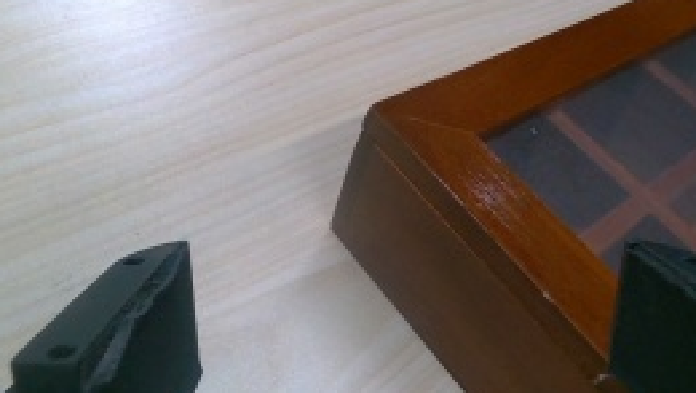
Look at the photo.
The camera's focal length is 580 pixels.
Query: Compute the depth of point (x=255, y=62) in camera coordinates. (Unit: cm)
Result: 26.2 cm
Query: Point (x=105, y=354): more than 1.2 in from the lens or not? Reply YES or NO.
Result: YES
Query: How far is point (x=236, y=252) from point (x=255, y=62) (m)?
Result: 0.100 m
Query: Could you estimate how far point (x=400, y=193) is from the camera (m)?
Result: 0.177 m
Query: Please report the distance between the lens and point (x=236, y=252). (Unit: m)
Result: 0.200 m
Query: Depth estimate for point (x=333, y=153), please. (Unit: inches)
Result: 9.4 in
